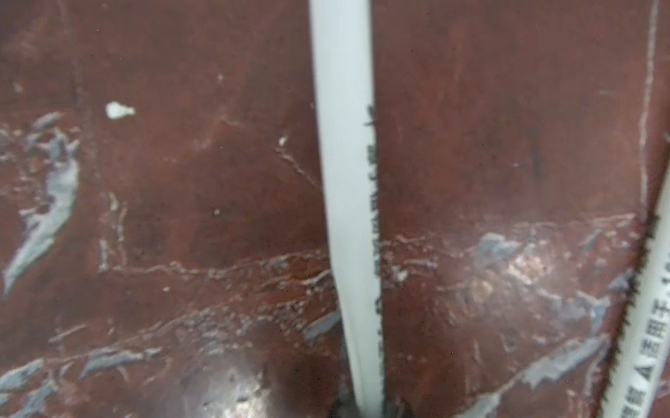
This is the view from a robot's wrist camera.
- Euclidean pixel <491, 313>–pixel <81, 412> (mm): 101
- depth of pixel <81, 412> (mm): 103
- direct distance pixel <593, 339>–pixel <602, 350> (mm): 4
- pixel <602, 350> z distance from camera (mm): 91
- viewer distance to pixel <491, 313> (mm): 91
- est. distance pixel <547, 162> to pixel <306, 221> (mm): 54
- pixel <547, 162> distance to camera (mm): 83
